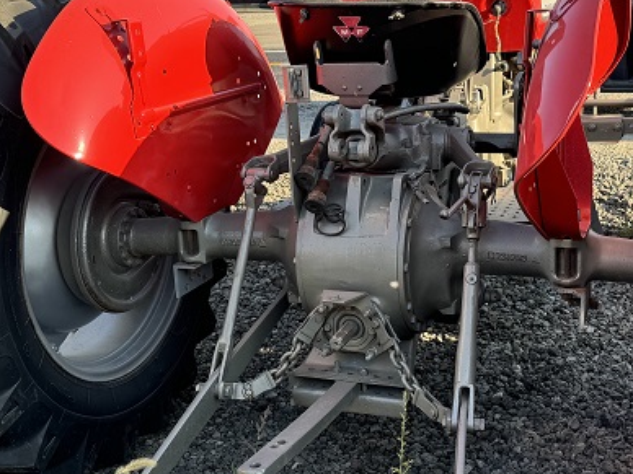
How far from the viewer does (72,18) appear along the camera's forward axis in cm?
250

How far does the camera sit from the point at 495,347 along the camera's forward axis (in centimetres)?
349

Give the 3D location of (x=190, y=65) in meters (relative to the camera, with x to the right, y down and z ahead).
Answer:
(-0.37, -0.51, 2.75)

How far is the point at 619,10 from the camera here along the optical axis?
2192 millimetres

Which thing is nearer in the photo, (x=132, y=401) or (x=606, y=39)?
(x=606, y=39)

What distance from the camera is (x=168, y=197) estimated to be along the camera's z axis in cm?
270

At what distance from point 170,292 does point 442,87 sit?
114 centimetres

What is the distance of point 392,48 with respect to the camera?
2846 millimetres

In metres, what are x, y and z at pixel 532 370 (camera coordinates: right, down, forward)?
(0.79, 0.49, 3.33)

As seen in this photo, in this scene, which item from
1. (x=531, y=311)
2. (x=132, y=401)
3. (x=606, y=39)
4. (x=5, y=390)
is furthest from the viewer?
(x=531, y=311)

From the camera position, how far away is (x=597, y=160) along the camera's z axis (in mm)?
6022

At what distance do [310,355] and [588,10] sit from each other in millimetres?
1184

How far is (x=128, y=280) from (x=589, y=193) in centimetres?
146

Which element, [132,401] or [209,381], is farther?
[132,401]

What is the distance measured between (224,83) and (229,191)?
13.4 inches

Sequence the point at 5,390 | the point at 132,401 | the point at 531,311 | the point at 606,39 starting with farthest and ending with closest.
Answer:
the point at 531,311 → the point at 132,401 → the point at 5,390 → the point at 606,39

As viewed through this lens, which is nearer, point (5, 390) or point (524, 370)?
point (5, 390)

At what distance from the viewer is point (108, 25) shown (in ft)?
8.25

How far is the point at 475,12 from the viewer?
2727 mm

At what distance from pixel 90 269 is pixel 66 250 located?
93 millimetres

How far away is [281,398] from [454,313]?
0.90 meters

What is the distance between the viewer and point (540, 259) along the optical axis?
240 cm

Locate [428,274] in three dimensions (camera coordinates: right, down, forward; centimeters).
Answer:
(31, 10, 250)
